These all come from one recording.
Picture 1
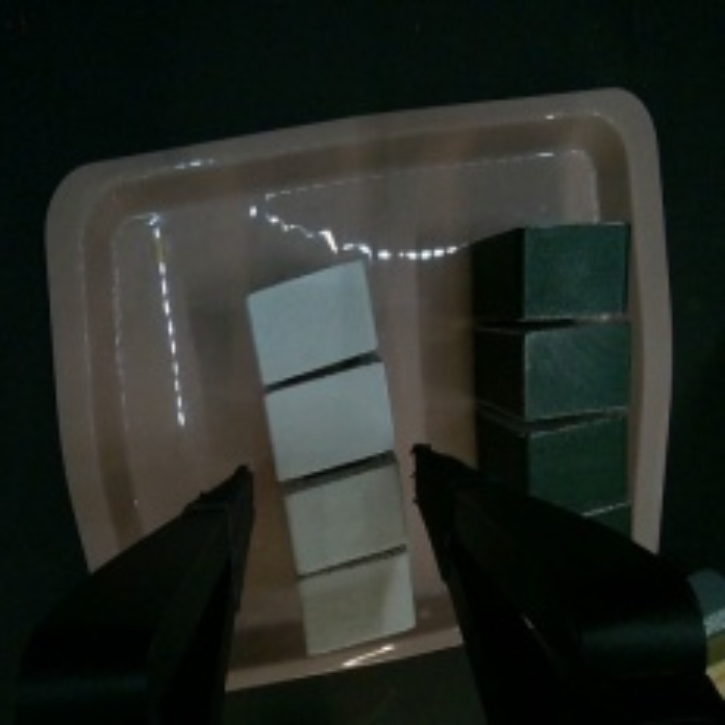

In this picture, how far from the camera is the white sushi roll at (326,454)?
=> About 14cm
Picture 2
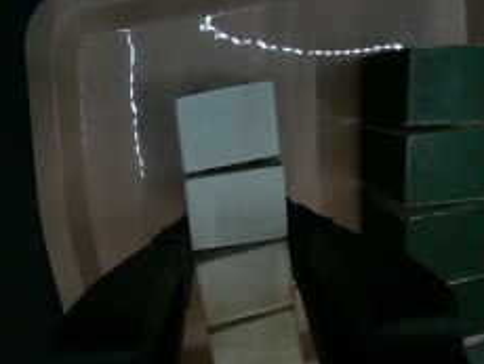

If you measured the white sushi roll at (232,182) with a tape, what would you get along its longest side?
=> About 3cm
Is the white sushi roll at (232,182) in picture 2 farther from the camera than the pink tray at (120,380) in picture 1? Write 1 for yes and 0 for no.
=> 0
